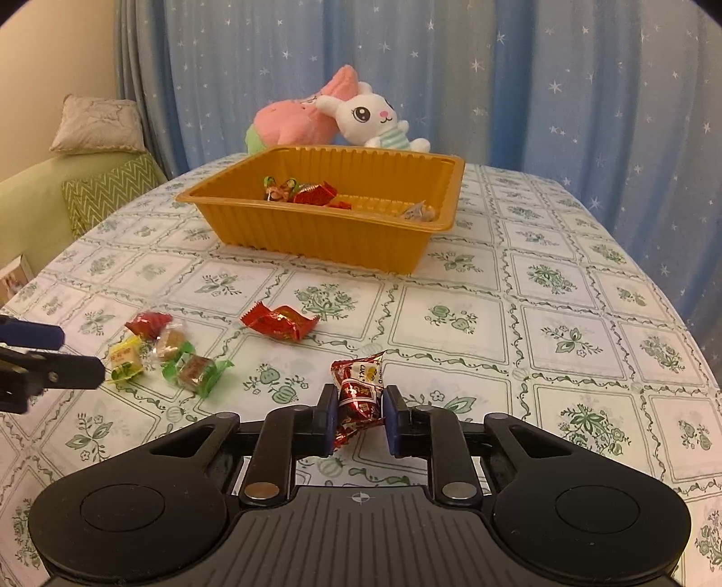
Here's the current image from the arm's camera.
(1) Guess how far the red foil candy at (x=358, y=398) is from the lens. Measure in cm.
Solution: 13.4 cm.
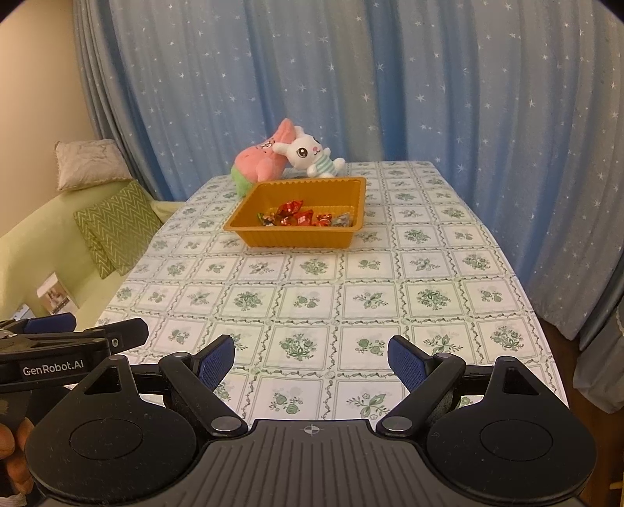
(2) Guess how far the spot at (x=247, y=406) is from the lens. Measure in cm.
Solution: 32.8 cm.
